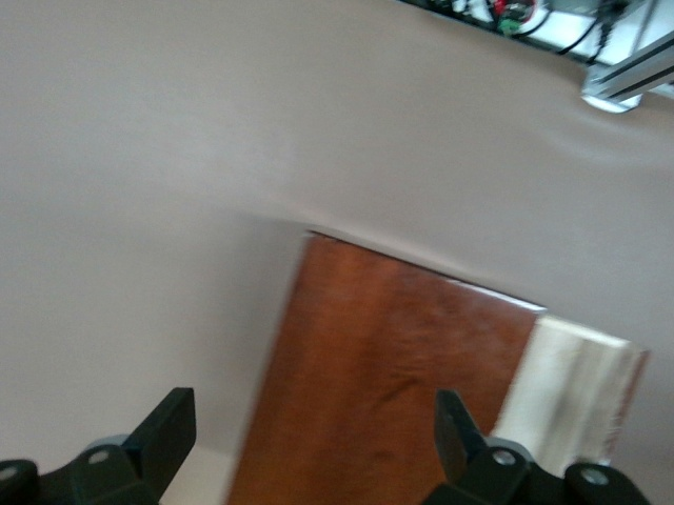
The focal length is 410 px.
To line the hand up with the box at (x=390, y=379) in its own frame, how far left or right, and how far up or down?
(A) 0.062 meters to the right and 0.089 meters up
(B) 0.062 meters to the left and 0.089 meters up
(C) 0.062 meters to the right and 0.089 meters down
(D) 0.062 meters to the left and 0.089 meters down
(C) 0.062 meters to the right and 0.089 meters down
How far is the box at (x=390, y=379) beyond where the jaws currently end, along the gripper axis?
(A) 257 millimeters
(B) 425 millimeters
(A) 257 millimeters
